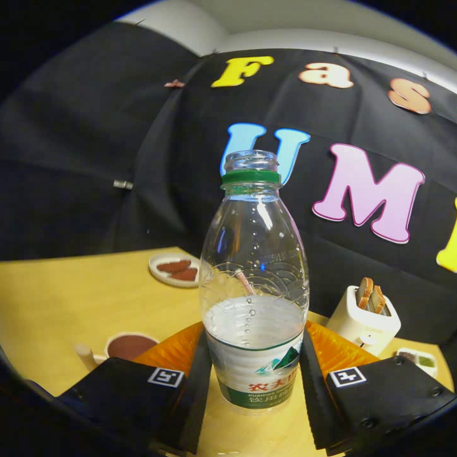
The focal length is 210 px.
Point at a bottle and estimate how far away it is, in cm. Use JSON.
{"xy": [254, 271], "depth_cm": 9.4}
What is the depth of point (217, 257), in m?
0.098
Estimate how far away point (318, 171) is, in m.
0.627
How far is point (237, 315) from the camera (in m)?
0.094
